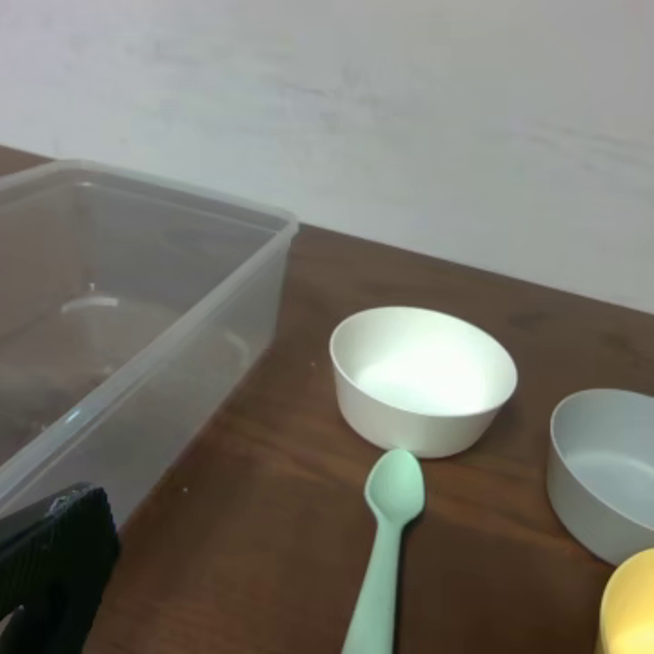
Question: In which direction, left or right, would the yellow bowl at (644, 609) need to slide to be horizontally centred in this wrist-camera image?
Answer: left

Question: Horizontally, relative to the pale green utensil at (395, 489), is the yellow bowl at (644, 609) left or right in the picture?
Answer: right

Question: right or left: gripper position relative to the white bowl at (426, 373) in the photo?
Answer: left

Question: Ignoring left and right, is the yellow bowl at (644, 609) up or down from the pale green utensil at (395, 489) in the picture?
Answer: down

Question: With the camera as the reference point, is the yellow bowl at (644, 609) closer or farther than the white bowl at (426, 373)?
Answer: closer

